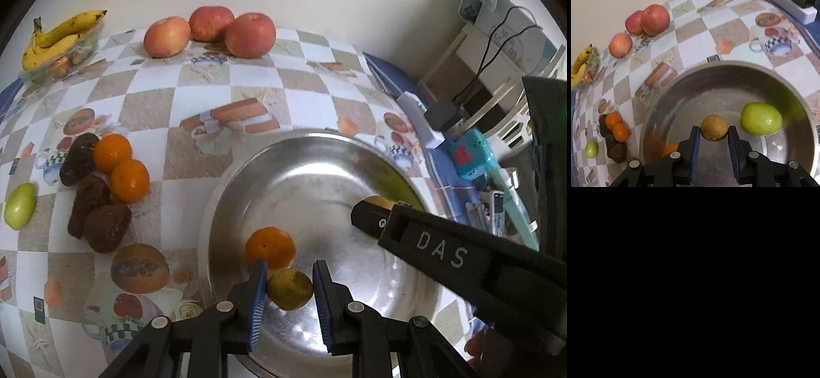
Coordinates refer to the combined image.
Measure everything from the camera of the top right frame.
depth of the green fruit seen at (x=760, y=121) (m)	0.135
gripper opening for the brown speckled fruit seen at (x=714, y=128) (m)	0.026
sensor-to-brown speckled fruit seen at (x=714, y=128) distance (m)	0.113
